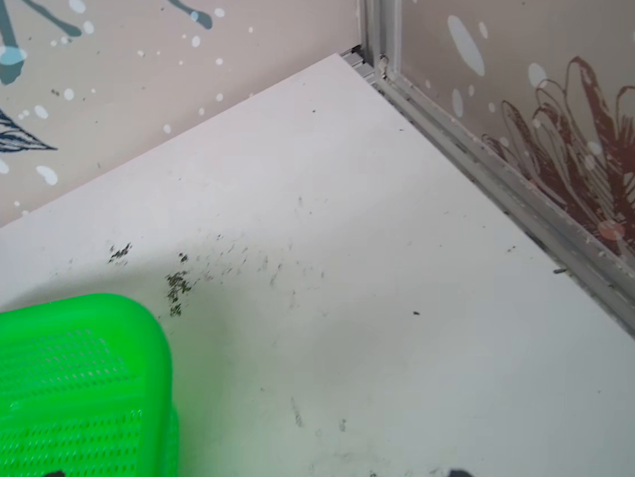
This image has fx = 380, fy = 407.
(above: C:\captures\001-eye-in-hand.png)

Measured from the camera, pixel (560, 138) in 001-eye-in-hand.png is 36.2 centimeters away.
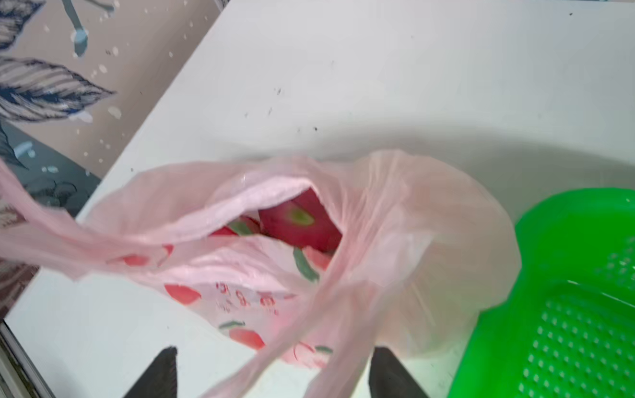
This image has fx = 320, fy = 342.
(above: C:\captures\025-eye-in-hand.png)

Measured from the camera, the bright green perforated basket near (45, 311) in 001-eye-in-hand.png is 23.8 centimeters away.
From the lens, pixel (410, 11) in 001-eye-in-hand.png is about 48.1 centimeters away.
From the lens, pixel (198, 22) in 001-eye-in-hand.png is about 44.0 centimeters away.
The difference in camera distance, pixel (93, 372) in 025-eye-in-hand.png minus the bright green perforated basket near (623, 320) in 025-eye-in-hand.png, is 8.5 centimeters.
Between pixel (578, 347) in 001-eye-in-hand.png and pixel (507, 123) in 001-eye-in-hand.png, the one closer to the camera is pixel (578, 347) in 001-eye-in-hand.png.
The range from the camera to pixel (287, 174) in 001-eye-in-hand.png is 41.5 centimeters.
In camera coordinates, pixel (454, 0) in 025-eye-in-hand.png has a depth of 48.6 centimeters.
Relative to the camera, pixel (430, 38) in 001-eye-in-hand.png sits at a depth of 47.0 centimeters.
